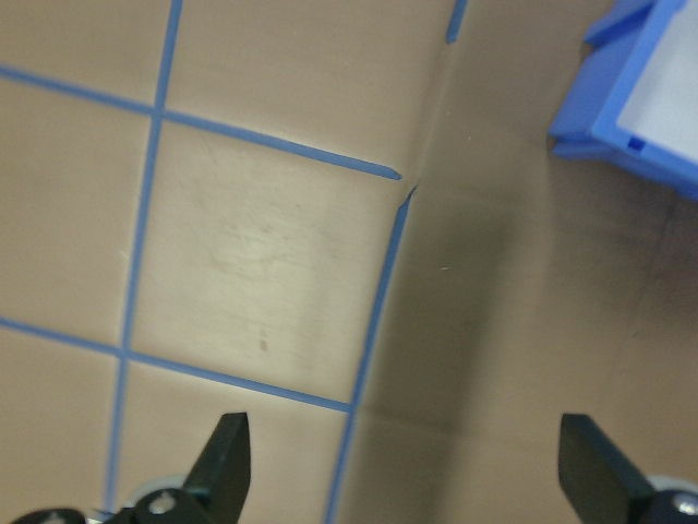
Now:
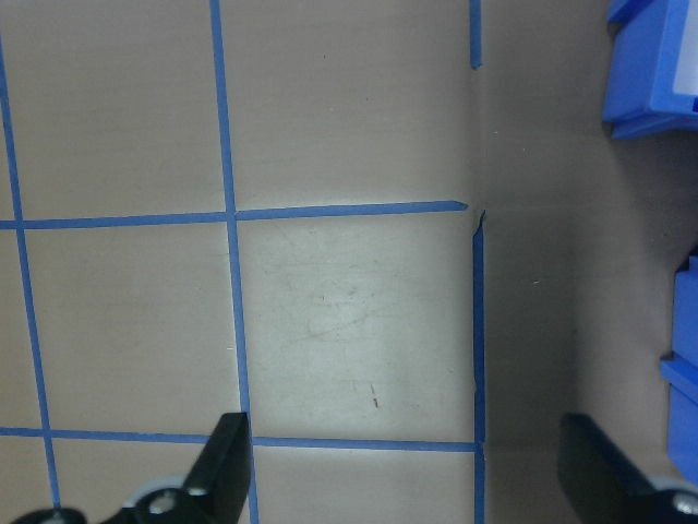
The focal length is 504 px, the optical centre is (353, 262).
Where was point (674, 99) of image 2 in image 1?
[615, 131]
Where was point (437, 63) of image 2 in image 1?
[414, 24]
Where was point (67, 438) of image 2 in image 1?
out of view
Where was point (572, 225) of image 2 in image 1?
[492, 224]
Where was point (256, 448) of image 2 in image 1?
[130, 362]
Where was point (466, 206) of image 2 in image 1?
[399, 177]
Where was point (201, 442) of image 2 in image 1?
[71, 344]
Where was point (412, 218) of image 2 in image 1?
[346, 174]
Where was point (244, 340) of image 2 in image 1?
[141, 249]
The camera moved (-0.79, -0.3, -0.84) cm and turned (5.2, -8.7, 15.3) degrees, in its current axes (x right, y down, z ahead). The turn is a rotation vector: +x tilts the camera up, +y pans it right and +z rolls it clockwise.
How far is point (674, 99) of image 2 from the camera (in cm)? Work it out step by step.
In image 1: (615, 131)
Lens distortion: small
Corrected for the turn = (615, 131) rotated by (-5.2, 8.7, -15.3) degrees = (669, 90)
Shift in y = 90 − 99 = -9 px, too small to triangulate
Depth ≈ 31.5 cm
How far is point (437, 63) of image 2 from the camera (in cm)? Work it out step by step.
In image 1: (414, 24)
Lens distortion: small
Corrected for the turn = (414, 24) rotated by (-5.2, 8.7, -15.3) degrees = (430, 56)
Shift in x = 430 − 437 = -7 px, too small to triangulate
Depth ≈ 45.2 cm
